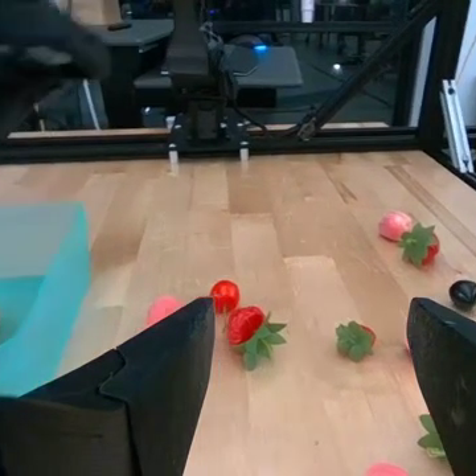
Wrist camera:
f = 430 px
**Moving the red strawberry located at (419, 242) away from the photo's centre by pushing: which side is the pusher on, left or right?**
Left

**As a diptych made by cutting this image in two, which panel shows the red strawberry located at (419, 242), right or left?**
Right

